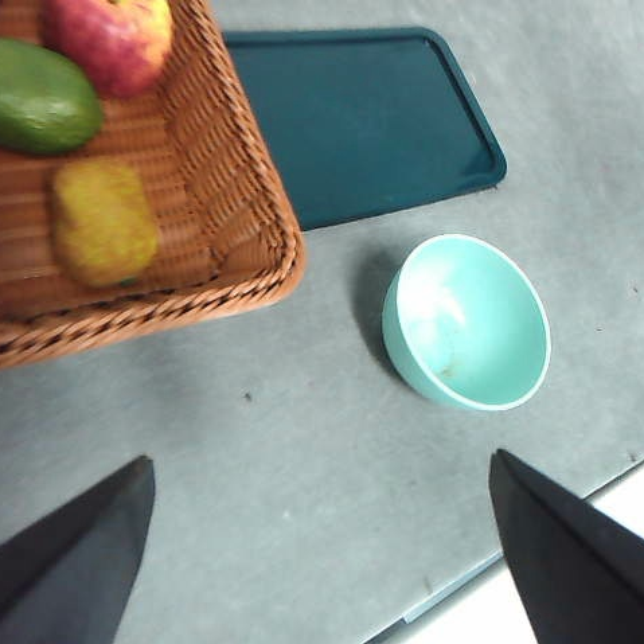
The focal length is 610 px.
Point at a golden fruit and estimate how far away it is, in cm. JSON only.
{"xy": [104, 222], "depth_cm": 31.0}
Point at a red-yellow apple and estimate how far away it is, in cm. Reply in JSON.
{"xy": [113, 35], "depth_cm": 33.4}
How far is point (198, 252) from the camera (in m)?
0.380
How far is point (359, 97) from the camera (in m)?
0.495
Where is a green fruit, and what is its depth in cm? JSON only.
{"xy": [16, 94], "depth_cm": 31.0}
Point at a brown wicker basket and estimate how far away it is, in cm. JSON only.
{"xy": [221, 160], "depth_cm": 37.0}
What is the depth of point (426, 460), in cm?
40.9
